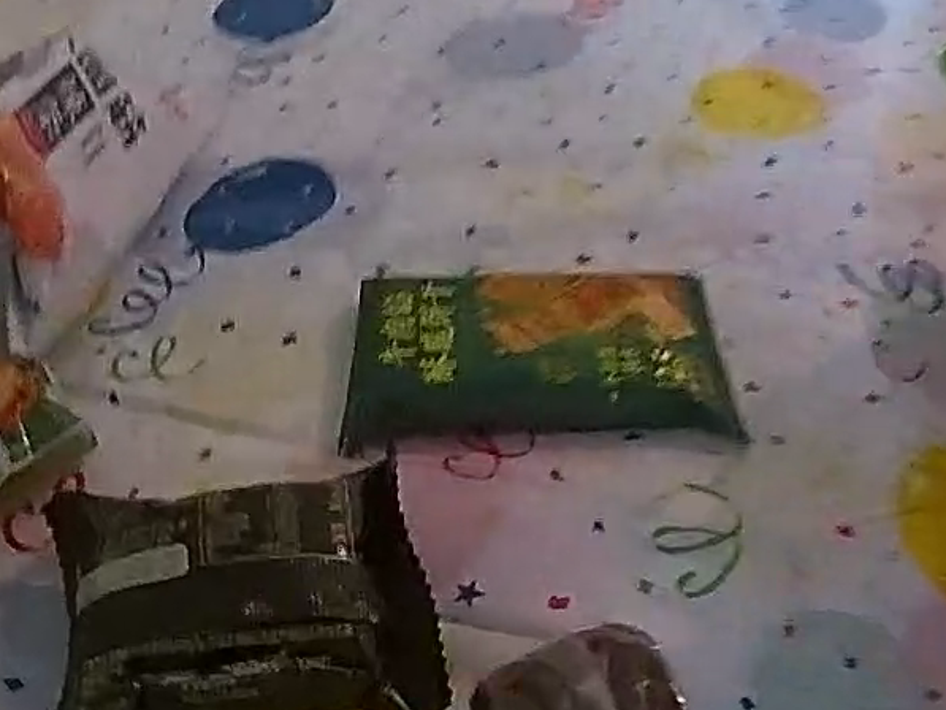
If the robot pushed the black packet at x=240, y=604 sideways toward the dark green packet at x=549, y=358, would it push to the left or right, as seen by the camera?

right

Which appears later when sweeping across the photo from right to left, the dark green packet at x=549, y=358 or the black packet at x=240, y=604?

the black packet

